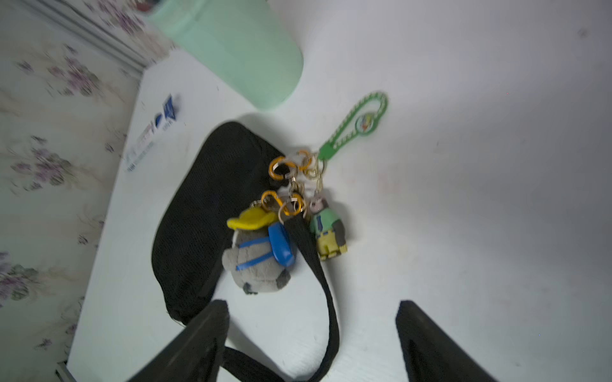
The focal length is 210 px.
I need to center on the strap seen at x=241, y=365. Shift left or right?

left

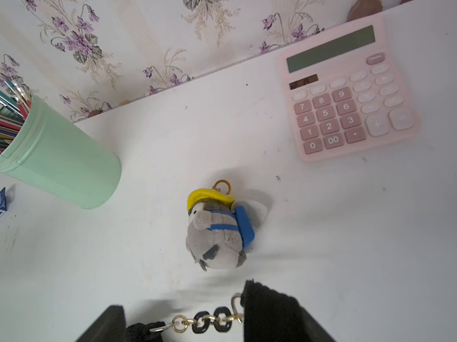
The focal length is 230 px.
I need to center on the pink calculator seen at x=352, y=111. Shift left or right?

right

